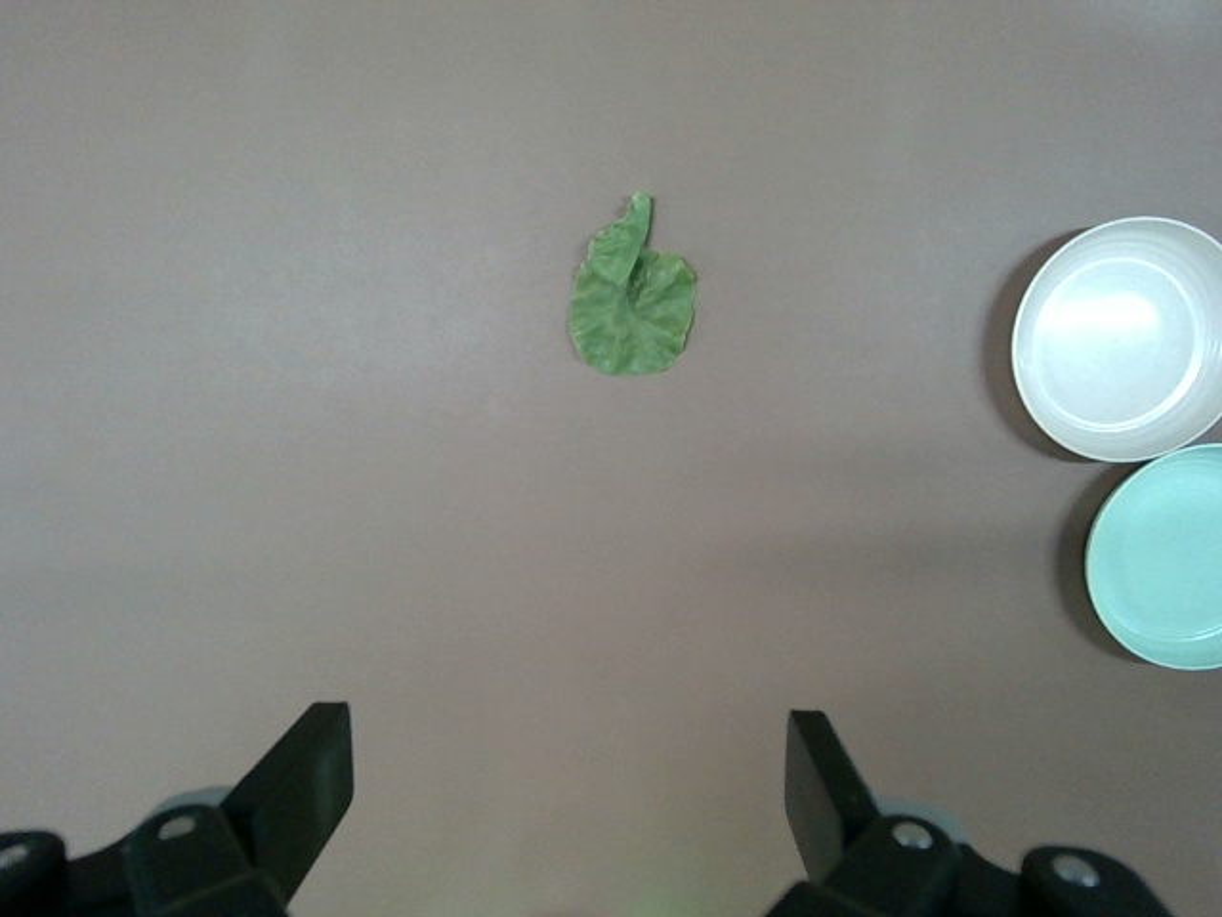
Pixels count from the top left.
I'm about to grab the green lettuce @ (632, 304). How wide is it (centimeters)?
It's about 10.1 cm across.

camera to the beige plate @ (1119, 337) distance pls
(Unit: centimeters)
I'd say 61.6 cm.

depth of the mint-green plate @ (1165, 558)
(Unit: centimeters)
The depth is 63.8 cm.

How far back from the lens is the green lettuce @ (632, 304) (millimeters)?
Roughly 623 mm from the viewpoint.

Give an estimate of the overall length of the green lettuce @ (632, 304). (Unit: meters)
It measures roughly 0.149 m.

